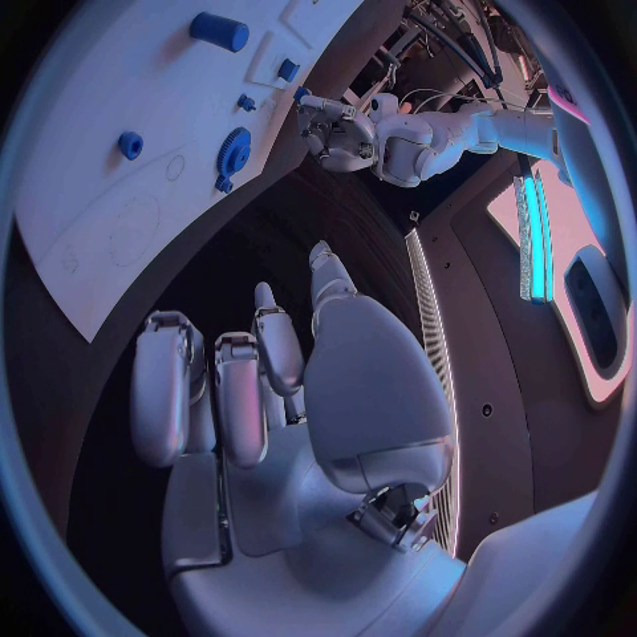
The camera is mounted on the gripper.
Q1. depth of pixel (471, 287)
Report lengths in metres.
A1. 1.393 m

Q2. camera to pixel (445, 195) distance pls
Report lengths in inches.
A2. 91.9 in

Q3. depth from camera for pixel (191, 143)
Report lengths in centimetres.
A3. 12.0 cm

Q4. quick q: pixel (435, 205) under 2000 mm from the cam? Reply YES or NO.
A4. NO

